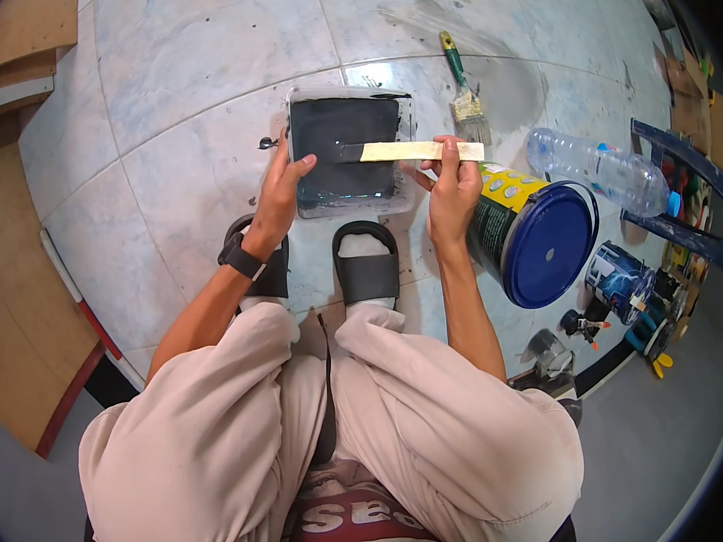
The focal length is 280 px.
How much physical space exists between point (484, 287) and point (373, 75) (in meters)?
0.490

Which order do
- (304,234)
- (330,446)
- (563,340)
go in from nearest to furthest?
(330,446)
(304,234)
(563,340)

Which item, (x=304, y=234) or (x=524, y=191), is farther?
(x=304, y=234)

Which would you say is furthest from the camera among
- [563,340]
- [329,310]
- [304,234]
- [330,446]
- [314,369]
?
[563,340]

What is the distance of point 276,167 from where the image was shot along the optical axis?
315mm

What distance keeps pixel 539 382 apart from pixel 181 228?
1.087 m

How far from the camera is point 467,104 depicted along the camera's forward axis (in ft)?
1.205

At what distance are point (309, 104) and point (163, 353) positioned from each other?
0.371 meters

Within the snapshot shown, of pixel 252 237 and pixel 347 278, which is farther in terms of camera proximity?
pixel 347 278

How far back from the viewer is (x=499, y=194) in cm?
34.4

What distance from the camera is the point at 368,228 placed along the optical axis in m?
0.453

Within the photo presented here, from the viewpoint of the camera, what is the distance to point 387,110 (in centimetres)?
33.7

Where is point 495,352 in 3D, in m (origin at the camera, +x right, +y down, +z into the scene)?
(0.186, 0.112, 0.343)

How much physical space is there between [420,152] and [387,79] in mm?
144

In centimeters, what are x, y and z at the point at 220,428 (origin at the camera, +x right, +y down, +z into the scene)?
(-8.4, 9.7, 13.4)

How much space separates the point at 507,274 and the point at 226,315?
35.6 centimetres

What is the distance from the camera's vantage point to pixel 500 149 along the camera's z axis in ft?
1.405

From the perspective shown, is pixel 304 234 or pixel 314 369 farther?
pixel 304 234

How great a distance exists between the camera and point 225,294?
12.07 inches

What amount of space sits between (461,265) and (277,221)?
22.3cm

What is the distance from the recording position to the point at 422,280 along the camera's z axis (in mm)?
538

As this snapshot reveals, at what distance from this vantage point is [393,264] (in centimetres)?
46.6

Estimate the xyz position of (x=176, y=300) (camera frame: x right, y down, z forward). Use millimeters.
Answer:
(-360, 60, 460)
